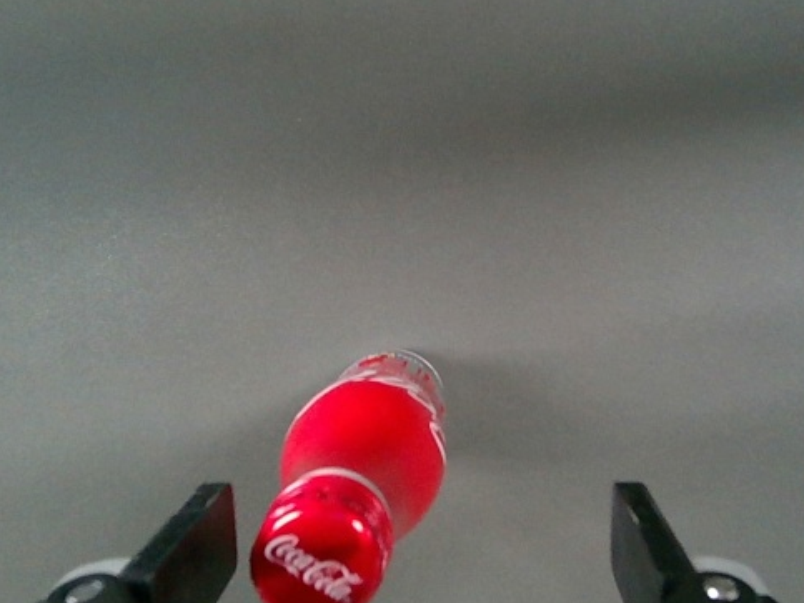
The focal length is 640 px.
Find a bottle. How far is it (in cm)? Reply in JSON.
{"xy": [353, 482], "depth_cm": 14.3}
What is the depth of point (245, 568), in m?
0.295
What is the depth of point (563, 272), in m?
0.306
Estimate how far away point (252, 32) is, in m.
0.303
